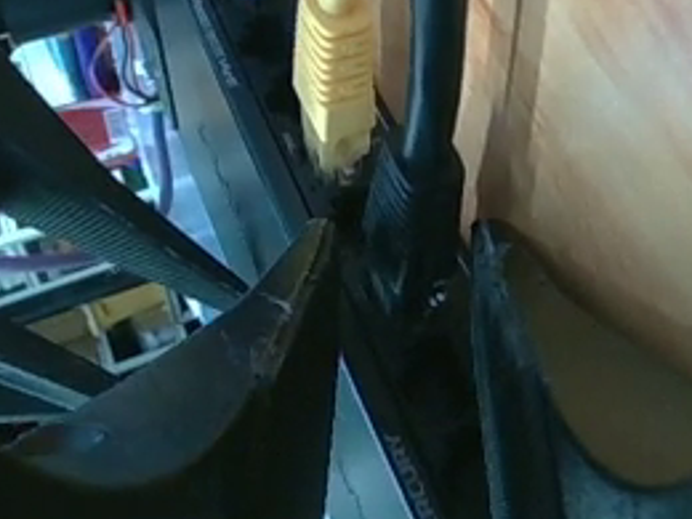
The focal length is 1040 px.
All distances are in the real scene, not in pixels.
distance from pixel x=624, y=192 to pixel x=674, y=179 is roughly 1.1cm
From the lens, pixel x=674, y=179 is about 9.4cm away.
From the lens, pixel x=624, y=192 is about 10.5cm away.
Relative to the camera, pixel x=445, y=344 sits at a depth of 15.1cm.
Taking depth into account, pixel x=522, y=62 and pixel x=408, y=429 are 5.5cm apart.
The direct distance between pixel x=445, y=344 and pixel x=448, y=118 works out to 4.1cm.
